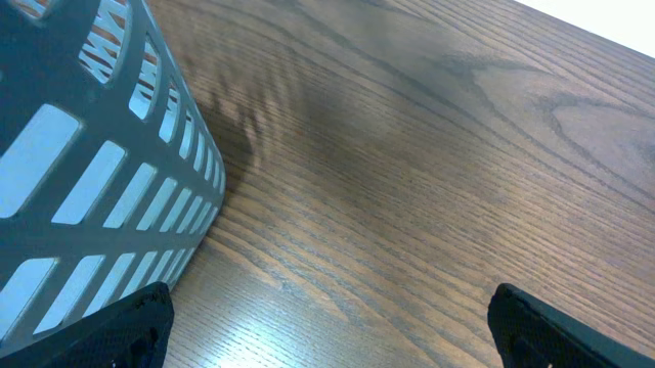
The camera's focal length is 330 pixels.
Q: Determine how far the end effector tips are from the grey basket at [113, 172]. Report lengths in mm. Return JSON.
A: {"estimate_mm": 74}
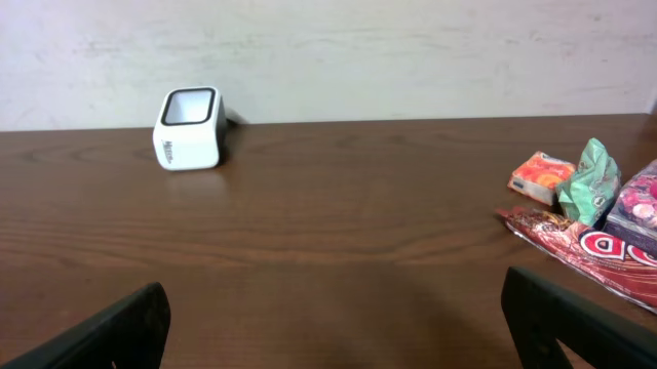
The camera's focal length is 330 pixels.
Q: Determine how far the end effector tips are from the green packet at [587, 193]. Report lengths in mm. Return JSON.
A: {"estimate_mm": 353}
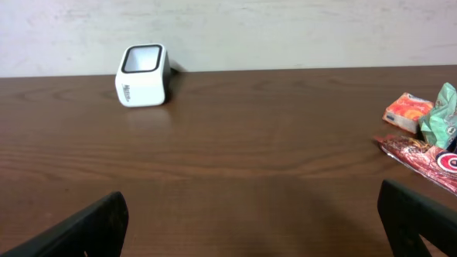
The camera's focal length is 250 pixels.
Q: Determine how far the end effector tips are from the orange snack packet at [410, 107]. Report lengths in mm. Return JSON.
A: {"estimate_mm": 397}
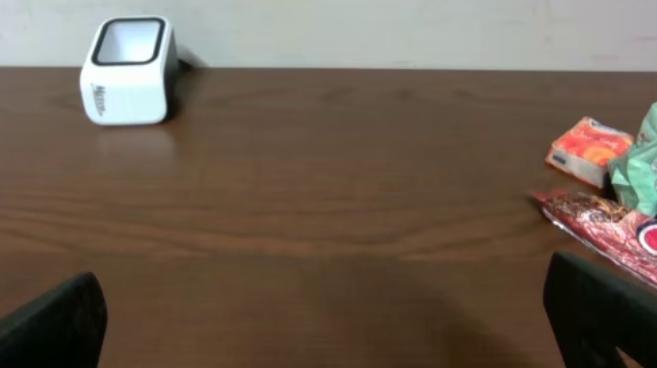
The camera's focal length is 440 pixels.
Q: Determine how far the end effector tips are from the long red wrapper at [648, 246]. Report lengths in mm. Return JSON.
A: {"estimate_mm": 315}
